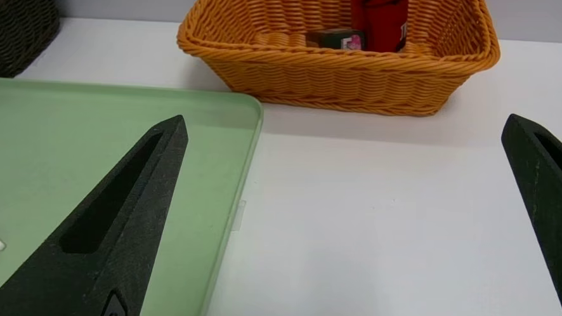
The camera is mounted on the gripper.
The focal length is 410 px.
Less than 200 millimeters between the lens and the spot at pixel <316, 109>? no
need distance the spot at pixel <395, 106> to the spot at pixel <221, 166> 182 millimeters
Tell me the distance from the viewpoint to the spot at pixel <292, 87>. 411 millimeters
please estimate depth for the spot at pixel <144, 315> 289 millimeters
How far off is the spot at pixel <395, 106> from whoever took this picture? 408 millimeters
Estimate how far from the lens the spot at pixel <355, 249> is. 315 millimeters
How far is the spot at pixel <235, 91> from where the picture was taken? 445 millimeters
